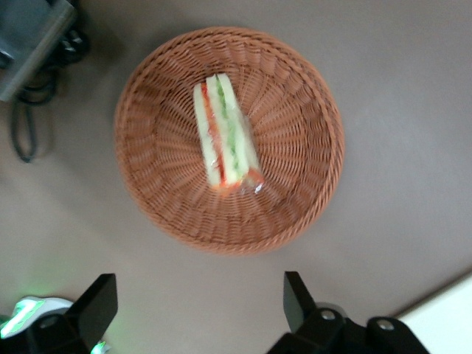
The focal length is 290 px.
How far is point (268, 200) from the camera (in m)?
0.417
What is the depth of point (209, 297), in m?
0.510
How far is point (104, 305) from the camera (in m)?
0.131
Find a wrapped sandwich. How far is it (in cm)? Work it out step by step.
Location: (225, 133)
Endpoints: (200, 142), (248, 130)
Apparent size = sqrt((248 - 200)**2 + (142 - 130)**2) = 49 px
Actual size ~ 5.5 cm
Distance from the camera = focal length * actual size / apparent size = 290 * 5.5 / 49 = 32.6 cm
